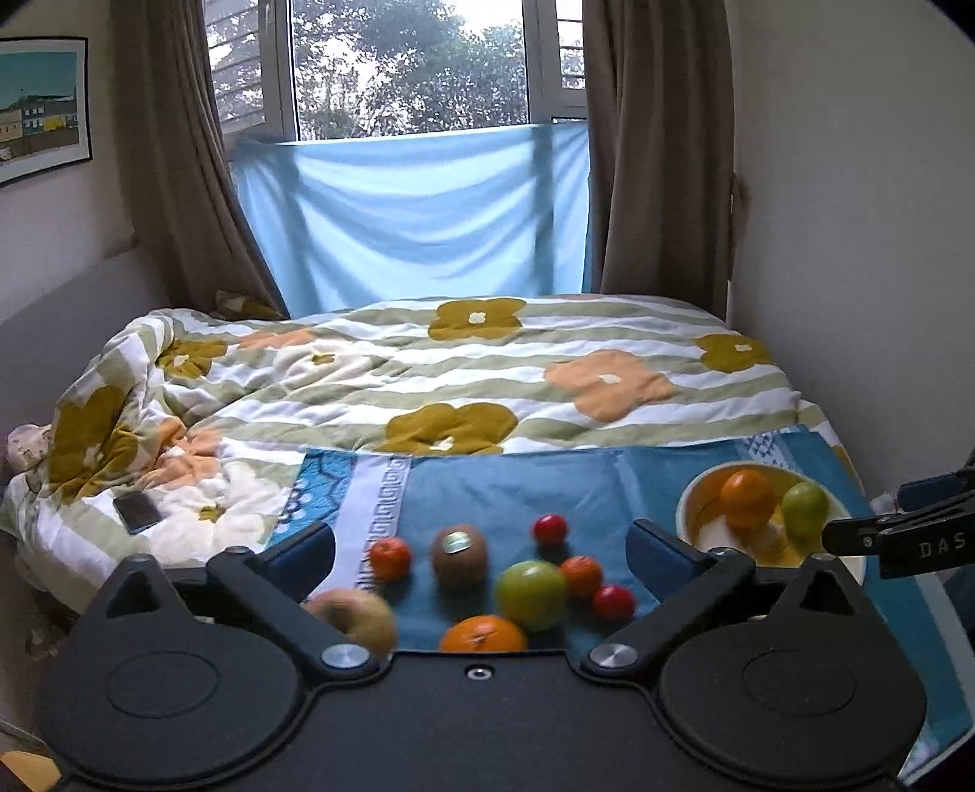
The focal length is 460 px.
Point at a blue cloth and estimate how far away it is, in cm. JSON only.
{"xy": [353, 223], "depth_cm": 153.4}
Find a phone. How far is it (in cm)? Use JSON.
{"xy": [137, 510], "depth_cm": 70.4}
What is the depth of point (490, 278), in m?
1.672
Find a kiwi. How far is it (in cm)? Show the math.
Position in the image: (458, 551)
Opposite edges: (431, 563), (486, 550)
Size in the image = sqrt((486 - 431)^2 + (563 - 550)^2) = 57 px
Physical size: about 4.6 cm
Distance from the camera = focal length * physical size / size in the image = 460 * 4.6 / 57 = 37.1 cm
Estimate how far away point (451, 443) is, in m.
0.858
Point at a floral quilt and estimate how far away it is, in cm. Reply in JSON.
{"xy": [205, 413], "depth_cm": 98.0}
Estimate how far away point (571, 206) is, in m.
1.531
